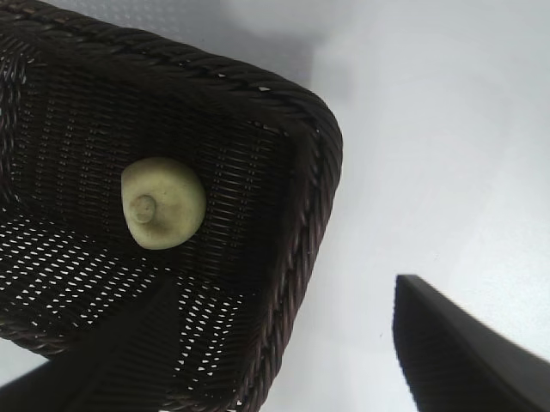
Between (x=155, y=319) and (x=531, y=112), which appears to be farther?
(x=531, y=112)

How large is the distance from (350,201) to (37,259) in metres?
0.215

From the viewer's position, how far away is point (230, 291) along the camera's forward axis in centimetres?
30.7

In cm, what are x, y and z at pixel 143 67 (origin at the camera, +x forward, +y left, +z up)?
(20.7, 6.3, 6.0)

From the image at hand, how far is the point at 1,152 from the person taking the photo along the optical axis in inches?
12.75

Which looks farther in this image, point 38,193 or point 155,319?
point 38,193

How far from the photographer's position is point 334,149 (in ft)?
0.621

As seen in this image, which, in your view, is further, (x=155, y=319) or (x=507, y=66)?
(x=507, y=66)

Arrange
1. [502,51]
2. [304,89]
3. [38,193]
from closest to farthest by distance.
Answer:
[304,89], [502,51], [38,193]

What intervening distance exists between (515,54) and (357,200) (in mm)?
126

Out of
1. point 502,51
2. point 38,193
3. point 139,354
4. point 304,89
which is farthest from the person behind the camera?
point 38,193

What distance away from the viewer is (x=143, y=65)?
20.5cm

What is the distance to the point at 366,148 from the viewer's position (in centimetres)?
28.3

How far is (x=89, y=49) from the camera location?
21.3cm

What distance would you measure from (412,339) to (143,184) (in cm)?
21.2

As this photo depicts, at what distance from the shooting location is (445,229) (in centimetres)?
28.2

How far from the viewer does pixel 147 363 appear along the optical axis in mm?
97

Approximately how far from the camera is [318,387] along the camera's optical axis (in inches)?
12.21

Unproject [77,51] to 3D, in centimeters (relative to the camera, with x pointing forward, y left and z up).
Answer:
(21.9, 9.9, 7.2)

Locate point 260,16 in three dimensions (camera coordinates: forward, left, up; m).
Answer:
(0.283, 0.011, 0.115)

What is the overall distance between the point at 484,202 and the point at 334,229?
9.4 cm

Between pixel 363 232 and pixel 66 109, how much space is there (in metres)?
0.223
